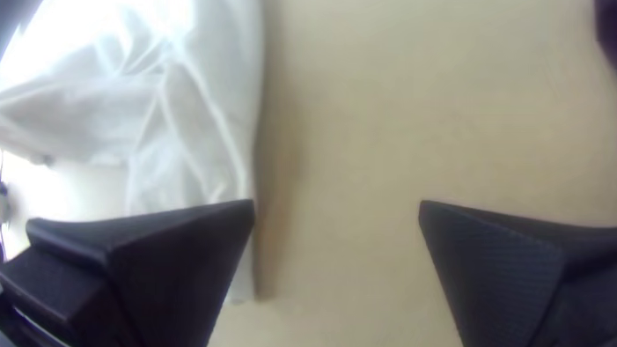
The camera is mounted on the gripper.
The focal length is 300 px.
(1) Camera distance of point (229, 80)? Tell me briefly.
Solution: Maybe 9.1 inches.
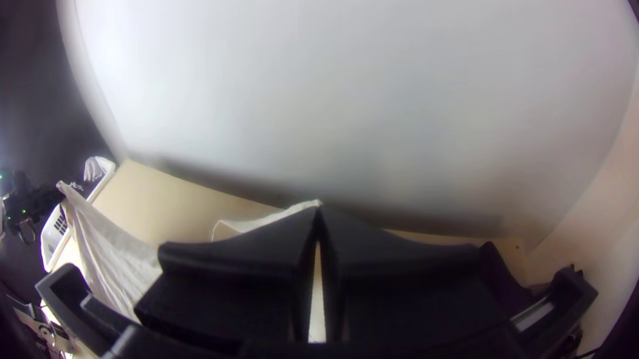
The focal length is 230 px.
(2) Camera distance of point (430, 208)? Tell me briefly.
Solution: Maybe 19.1 inches.
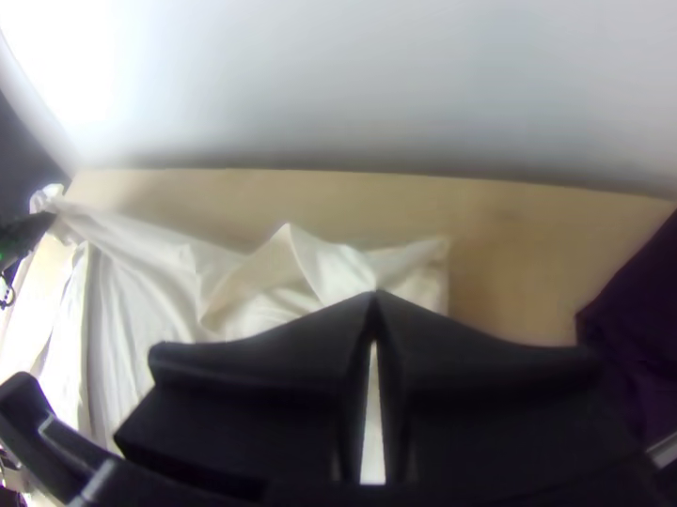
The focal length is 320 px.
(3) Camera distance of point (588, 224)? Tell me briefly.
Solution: Maybe 8.7 inches.
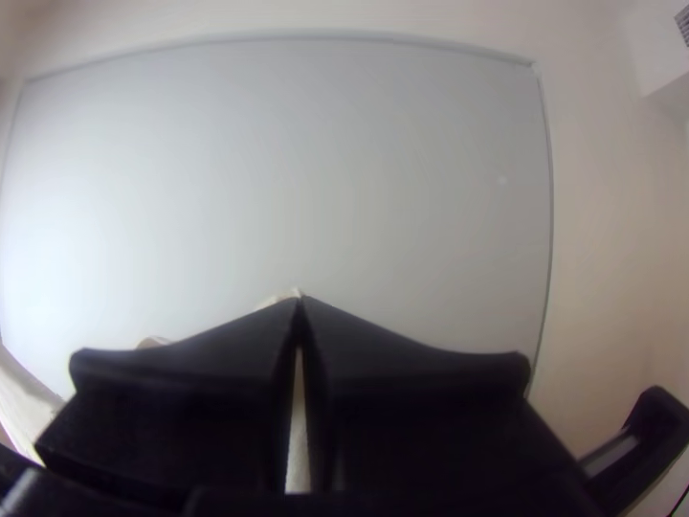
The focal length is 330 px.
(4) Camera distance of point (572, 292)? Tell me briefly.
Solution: Maybe 29.5 inches.
